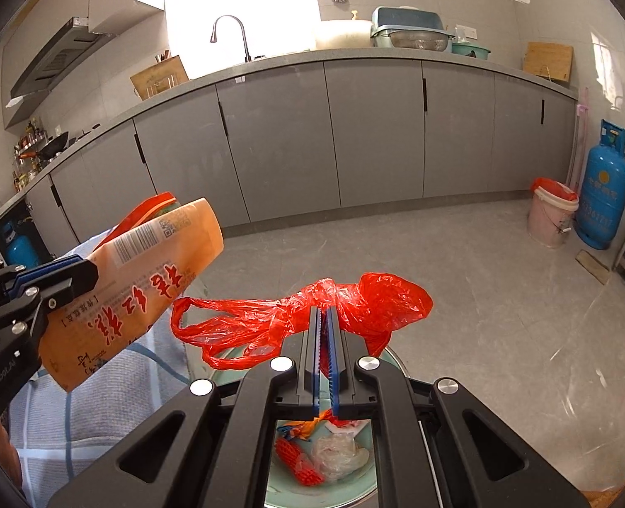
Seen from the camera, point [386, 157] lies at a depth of 101.1 cm.
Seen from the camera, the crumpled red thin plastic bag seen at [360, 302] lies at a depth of 12.1 cm.
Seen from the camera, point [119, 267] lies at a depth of 12.2 cm.
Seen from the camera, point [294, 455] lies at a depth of 29.7 cm.
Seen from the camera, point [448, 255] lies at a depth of 91.3 cm.
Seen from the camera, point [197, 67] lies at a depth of 112.0 cm.
